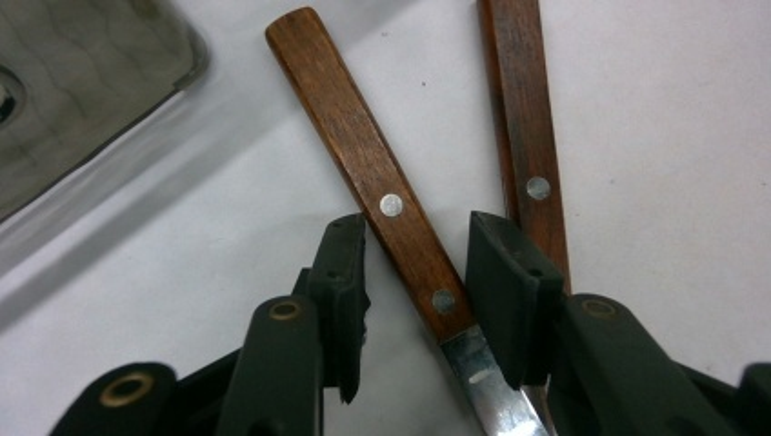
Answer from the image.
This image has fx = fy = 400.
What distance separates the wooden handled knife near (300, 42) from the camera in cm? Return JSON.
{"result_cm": 10.5}
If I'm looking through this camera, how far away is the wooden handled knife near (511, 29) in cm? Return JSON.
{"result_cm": 10.4}
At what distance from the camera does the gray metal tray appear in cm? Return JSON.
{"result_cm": 8.5}
